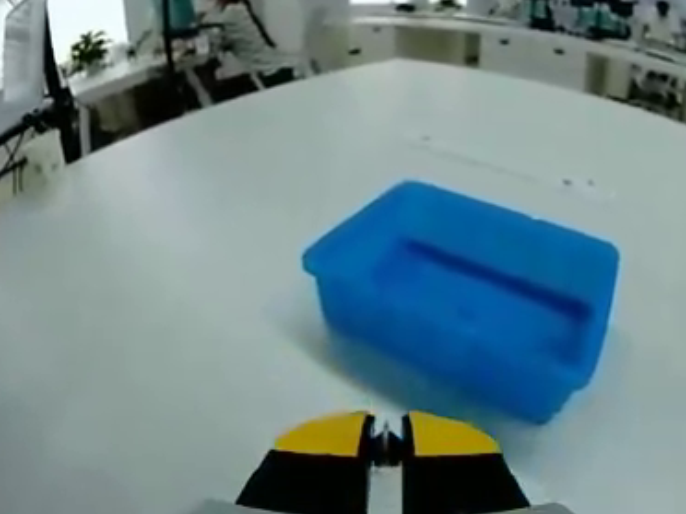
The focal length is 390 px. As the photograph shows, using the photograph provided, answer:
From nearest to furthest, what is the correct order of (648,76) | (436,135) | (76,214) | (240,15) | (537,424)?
(537,424)
(76,214)
(436,135)
(240,15)
(648,76)

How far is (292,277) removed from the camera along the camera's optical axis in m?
0.29

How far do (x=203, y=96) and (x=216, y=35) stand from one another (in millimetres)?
383

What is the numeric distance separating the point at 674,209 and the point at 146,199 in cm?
61.7

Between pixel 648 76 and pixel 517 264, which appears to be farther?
pixel 648 76

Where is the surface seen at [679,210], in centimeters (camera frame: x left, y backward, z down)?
(-38.1, -32.1, -4.5)

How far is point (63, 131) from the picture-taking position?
682 mm

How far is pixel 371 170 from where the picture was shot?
431 mm

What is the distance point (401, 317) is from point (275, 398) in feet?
0.28

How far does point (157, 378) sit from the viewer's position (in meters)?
0.22

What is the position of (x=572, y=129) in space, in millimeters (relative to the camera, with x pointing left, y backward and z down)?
(-367, -525, -201)

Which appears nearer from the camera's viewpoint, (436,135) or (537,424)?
(537,424)

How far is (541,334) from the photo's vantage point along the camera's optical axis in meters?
0.22

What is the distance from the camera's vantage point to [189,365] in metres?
0.23

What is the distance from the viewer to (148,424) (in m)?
0.20

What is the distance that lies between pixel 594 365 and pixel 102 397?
27.8cm

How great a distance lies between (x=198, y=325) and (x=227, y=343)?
1.20 inches

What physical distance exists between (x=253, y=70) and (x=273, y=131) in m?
1.85

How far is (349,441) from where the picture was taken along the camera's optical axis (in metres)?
0.09

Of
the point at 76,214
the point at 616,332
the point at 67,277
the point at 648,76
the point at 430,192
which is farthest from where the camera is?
the point at 648,76

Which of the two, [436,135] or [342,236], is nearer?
[342,236]

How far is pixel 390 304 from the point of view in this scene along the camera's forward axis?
0.657 ft

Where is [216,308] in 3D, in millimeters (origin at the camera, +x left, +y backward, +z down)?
(92, -271, 38)
